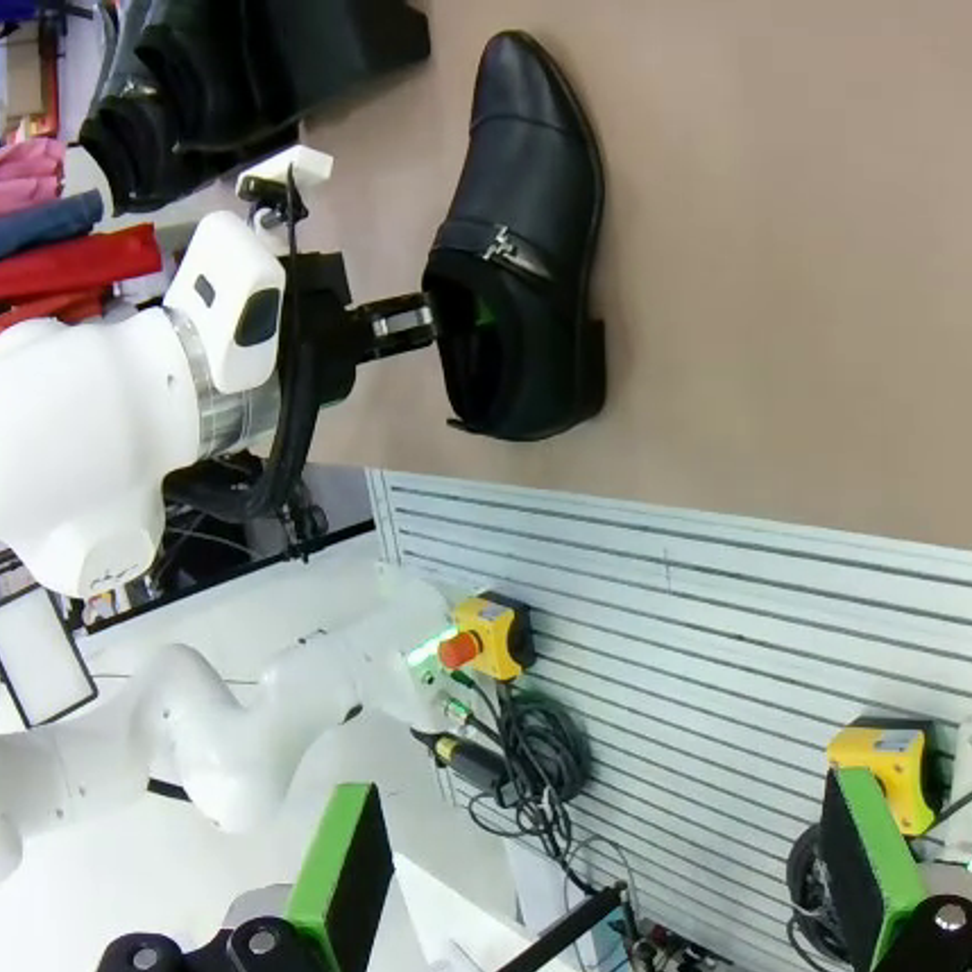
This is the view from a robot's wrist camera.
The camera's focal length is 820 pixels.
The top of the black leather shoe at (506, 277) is 9 cm above the tabletop.
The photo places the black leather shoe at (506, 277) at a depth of 47 cm.
